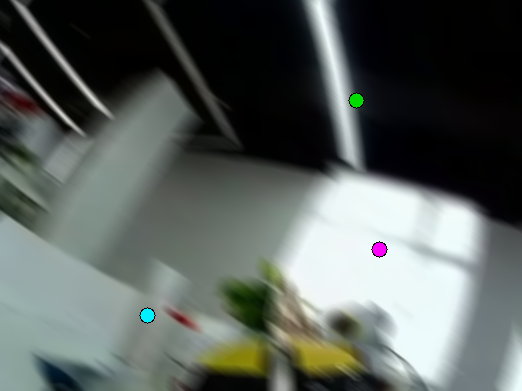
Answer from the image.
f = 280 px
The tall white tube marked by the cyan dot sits 0.33 m from the camera.
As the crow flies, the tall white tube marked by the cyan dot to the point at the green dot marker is 2.31 m.
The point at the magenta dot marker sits 2.32 m from the camera.
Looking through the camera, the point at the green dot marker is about 2.18 m away.
